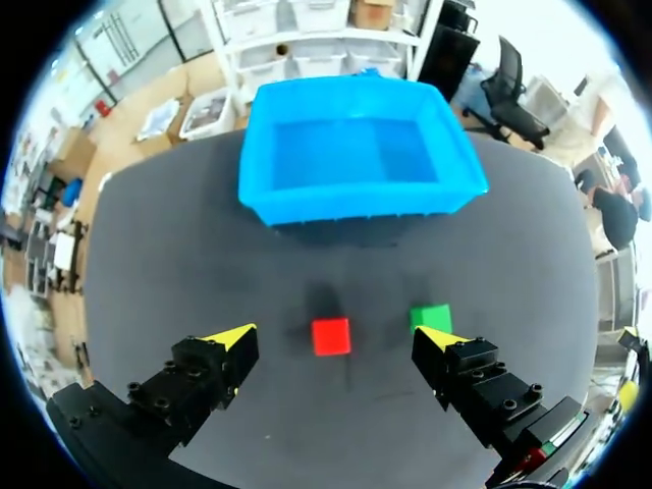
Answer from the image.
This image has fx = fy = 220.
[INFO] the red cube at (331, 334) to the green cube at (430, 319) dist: 91 millimeters
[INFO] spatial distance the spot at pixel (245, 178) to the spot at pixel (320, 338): 148 millimeters
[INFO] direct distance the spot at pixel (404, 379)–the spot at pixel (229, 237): 242 millimeters
